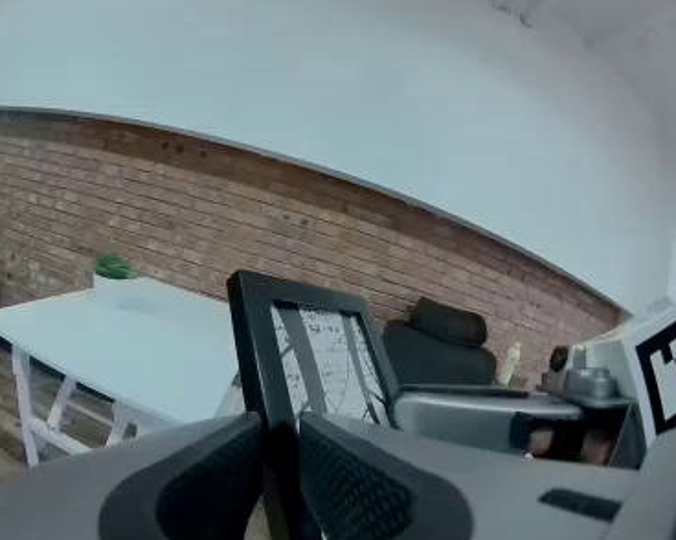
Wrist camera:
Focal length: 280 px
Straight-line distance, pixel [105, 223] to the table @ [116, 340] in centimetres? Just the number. 85.2
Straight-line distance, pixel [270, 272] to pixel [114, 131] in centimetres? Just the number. 105.2
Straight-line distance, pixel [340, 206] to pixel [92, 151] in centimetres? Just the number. 125.6
